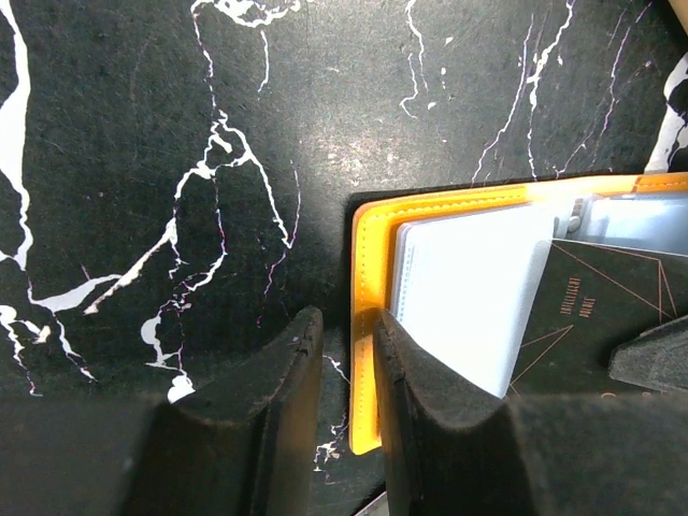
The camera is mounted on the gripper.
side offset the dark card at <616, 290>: right by 89 mm
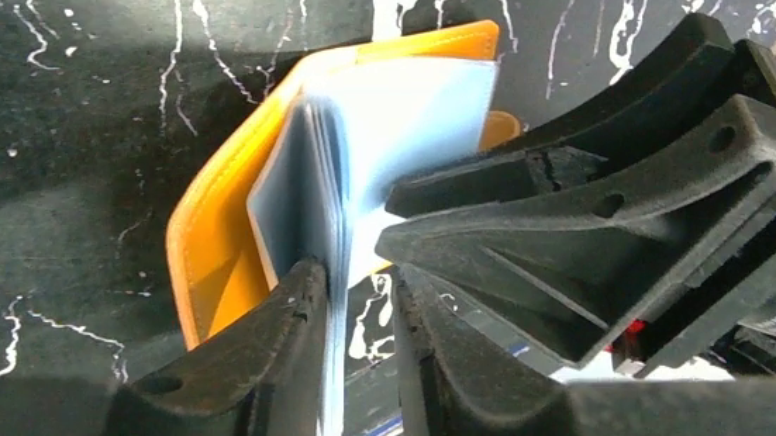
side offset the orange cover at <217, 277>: left by 40 mm
